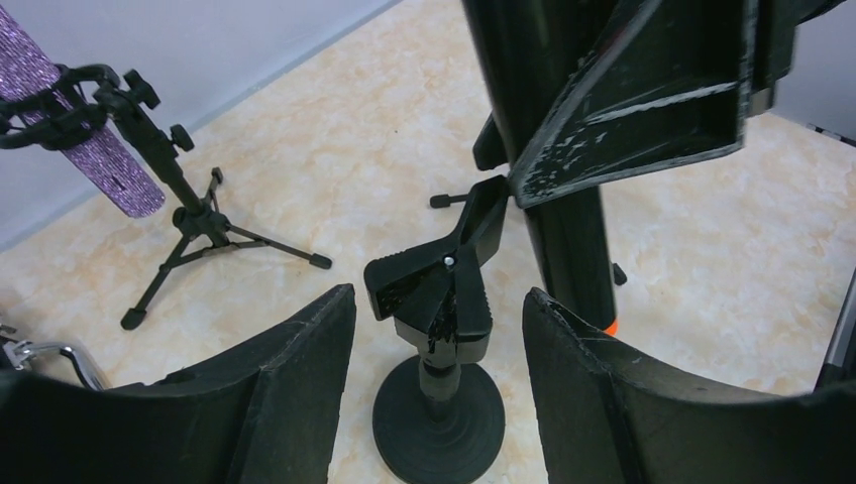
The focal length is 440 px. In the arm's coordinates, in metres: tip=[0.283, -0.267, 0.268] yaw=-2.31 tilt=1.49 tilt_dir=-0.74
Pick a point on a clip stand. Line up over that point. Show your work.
Clip stand: at (438, 417)
Where the gripper would land: (435, 312)
Gap right in the picture ≈ -0.004 m
Gap up in the picture ≈ 0.016 m (measured parallel to the ground, though from here the point appears below the landing spot)
Picture right, in the arm's axes = (cos(yaw), sin(yaw)) = (cos(-2.31), sin(-2.31)) = (-0.674, -0.739)
Picture up, in the arm's axes = (-sin(yaw), cos(yaw)) = (0.739, -0.674)
Move = gap right × picture right + gap up × picture up = -0.004 × (-0.674, -0.739) + 0.016 × (0.739, -0.674) = (0.015, -0.008) m
New position = tip + move = (0.283, -0.267) + (0.015, -0.008) = (0.298, -0.275) m
Length of the move = √(0.015² + (-0.008)²) = 0.017 m
Lined up to begin with (within 0.02 m)? 0.017 < 0.02, so yes
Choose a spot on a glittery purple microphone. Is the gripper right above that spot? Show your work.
Glittery purple microphone: at (99, 156)
Where the gripper would land: (435, 312)
Gap right in the picture ≈ -0.277 m
Gap up in the picture ≈ 0.191 m
Picture right, in the arm's axes = (cos(yaw), sin(yaw)) = (cos(-2.31), sin(-2.31)) = (-0.674, -0.739)
Picture up, in the arm's axes = (-sin(yaw), cos(yaw)) = (0.739, -0.674)
Move = gap right × picture right + gap up × picture up = -0.277 × (-0.674, -0.739) + 0.191 × (0.739, -0.674) = (0.328, 0.076) m
New position = tip + move = (0.283, -0.267) + (0.328, 0.076) = (0.611, -0.191) m
Length of the move = √(0.328² + 0.076²) = 0.337 m
Lined up (within 0.02 m)? 0.337 ≥ 0.02, so no
